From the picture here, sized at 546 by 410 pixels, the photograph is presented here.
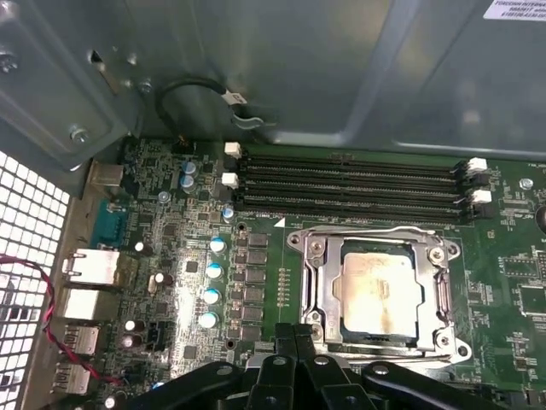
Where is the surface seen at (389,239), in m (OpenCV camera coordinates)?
(0.069, 0.018, 0.197)

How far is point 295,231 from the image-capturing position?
8.01 inches

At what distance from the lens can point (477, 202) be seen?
0.635 ft

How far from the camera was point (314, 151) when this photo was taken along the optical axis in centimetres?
21.8

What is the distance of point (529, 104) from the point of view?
0.170 metres

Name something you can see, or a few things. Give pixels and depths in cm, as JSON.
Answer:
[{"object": "silvery cpu cover", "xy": [323, 286], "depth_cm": 18.8}, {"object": "grey case wall", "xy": [299, 69], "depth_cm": 16.1}]

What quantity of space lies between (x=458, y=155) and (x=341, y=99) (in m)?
0.096

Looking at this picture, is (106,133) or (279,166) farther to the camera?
(279,166)

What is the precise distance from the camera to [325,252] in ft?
0.641

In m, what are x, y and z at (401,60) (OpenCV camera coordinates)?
(0.058, -0.066, 0.148)

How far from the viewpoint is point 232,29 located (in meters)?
0.141

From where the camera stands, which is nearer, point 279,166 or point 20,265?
point 20,265

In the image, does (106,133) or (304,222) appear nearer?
(106,133)

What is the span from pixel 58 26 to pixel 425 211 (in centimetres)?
20.0

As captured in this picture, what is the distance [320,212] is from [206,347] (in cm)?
10.0

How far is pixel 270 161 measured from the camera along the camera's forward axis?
0.700ft

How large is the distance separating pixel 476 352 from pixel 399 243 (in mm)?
71

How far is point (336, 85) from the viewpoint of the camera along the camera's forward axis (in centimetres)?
16.9
